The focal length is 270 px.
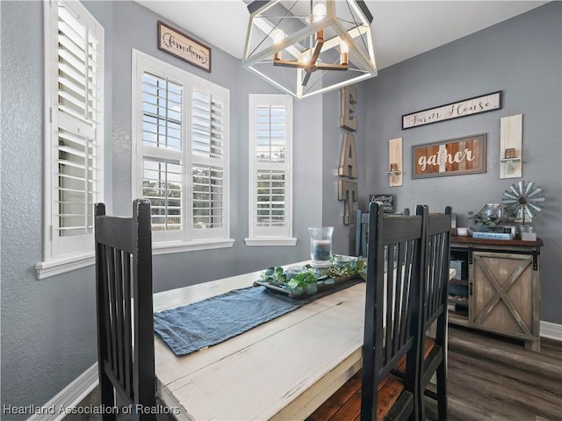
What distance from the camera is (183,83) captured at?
109 inches

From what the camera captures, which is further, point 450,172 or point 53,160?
point 450,172

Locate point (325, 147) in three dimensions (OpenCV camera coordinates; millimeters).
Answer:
(537, -761, 3217)

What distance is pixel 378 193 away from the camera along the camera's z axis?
3908mm

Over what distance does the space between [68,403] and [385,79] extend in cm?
471

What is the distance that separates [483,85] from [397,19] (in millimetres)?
1232

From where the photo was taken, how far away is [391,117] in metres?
3.78

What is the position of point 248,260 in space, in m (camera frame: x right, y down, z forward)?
(-0.41, 0.62, 3.27)

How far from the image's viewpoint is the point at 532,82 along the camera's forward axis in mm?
2717

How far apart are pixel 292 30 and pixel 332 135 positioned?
1256mm

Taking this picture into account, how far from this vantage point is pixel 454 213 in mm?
3180

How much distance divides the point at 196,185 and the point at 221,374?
2416mm

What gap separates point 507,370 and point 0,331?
10.5 ft

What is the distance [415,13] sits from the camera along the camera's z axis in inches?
109

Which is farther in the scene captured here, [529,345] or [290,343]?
[529,345]

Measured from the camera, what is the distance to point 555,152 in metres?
2.57

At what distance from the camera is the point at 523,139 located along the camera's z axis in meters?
2.74

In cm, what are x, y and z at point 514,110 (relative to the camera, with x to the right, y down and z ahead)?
(247, -107, 281)

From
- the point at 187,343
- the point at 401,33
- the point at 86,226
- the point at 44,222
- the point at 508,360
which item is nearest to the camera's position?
the point at 187,343

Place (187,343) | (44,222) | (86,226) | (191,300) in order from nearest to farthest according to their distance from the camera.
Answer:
(187,343), (191,300), (44,222), (86,226)

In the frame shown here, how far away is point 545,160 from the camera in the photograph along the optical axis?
8.59 ft

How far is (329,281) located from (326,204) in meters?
1.87

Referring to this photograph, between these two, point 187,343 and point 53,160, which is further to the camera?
point 53,160
